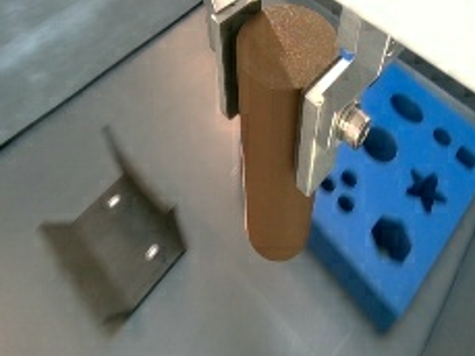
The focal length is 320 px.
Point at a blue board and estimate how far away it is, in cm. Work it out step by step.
Position in the image: (388, 208)
Edge pixels: (338, 280), (445, 103)
Apparent size = √((445 - 338)² + (280 - 103)²) = 207 px
Real size ≈ 23.6 cm
Distance = focal length · real size / apparent size = 320 · 23.6 / 207 = 36.5 cm
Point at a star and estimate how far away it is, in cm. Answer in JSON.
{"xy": [424, 189], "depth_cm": 37.4}
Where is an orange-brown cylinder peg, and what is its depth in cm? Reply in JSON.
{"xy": [281, 50], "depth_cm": 12.0}
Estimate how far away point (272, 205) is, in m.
0.152
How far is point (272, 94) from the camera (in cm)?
11.2
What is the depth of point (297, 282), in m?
0.370
